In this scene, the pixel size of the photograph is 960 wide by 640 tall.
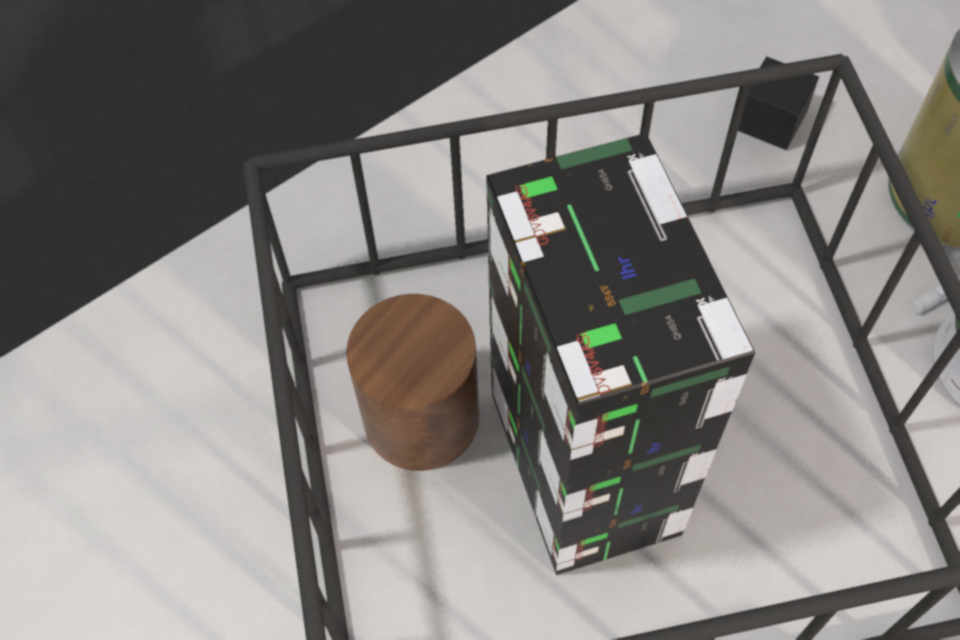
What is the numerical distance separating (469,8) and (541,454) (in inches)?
20.81

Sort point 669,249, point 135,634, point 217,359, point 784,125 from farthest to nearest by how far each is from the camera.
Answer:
point 784,125
point 217,359
point 135,634
point 669,249

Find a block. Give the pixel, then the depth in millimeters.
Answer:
(777, 107), 626 millimeters

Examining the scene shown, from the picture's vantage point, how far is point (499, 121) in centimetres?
52.5

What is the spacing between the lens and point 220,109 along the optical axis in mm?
801

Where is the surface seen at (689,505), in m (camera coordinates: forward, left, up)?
(0.501, -0.092, -0.081)

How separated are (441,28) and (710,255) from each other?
377 mm

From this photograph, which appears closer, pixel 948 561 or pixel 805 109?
pixel 948 561

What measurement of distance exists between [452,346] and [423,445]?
5.3 cm

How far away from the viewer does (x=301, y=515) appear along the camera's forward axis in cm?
43.2

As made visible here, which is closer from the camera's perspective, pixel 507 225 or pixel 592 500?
pixel 507 225

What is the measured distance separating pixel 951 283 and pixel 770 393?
0.122 m

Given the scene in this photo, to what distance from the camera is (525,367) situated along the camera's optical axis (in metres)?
0.451

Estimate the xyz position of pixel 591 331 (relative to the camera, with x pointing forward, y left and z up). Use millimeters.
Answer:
(384, -37, -4)

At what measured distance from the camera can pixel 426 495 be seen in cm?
55.1

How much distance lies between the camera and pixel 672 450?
17.14 inches

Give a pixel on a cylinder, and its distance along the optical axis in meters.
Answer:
[415, 380], 0.502 meters

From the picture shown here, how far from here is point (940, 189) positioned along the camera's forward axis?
582 mm

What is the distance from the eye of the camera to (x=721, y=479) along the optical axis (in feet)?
1.812
